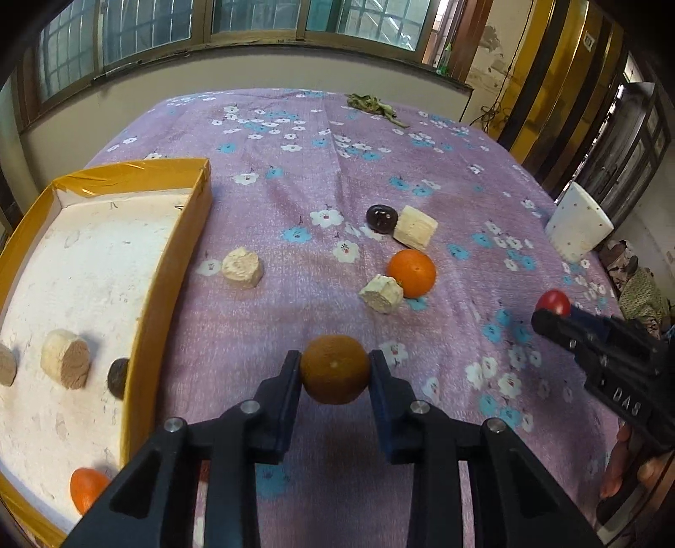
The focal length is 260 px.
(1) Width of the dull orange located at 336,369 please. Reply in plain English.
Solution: Around 1.1 inches across.
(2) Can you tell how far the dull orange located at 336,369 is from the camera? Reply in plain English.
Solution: Depth: 3.9 inches.
